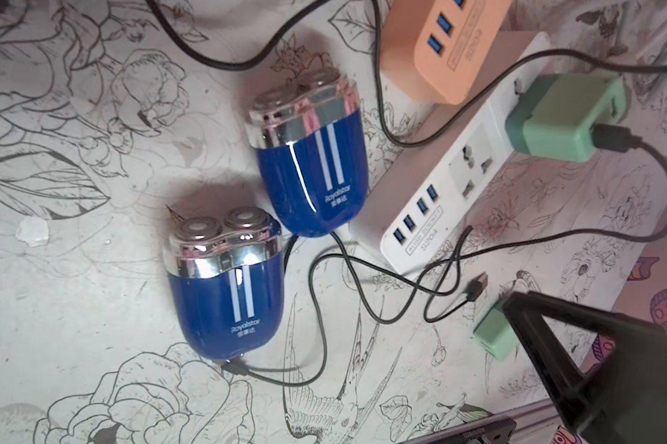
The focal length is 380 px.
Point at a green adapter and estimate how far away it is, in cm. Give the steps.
Location: (566, 103)
Endpoints: (565, 74), (565, 160)
Span in pixels = 160 − 74 = 86 px
Actual span ≈ 5.0 cm
Distance from the camera = focal length × actual span ÷ span in pixels = 380 × 5.0 ÷ 86 = 22.1 cm
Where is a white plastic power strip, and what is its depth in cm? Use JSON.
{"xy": [419, 202], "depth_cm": 23.3}
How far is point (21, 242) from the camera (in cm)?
15.7
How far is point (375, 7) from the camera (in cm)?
18.4
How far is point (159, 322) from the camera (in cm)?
20.2
